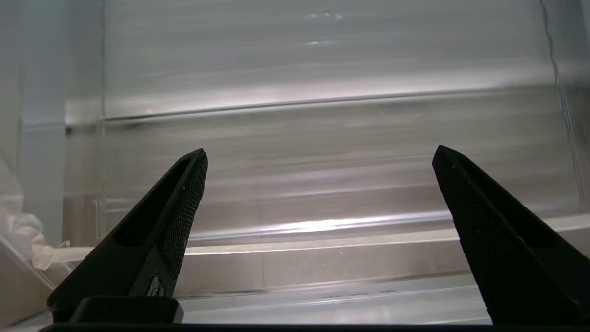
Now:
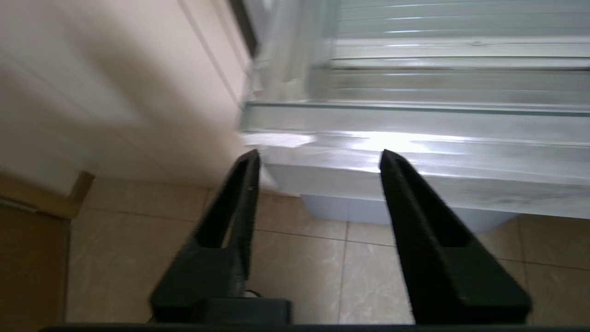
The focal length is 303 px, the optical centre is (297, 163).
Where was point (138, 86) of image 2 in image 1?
out of view
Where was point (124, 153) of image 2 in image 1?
out of view
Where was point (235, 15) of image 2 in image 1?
out of view
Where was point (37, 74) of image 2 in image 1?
out of view
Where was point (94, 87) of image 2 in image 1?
out of view
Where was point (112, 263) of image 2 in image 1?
out of view
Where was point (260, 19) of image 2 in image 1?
out of view
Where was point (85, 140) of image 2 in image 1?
out of view
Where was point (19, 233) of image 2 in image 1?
out of view
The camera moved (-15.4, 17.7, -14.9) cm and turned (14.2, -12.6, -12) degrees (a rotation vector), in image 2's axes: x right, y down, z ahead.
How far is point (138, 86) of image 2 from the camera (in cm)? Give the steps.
Same point in image 1: out of view, so can't triangulate
Depth ~ 65.5 cm
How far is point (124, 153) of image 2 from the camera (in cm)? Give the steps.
Same point in image 1: out of view, so can't triangulate
Depth ~ 106.6 cm
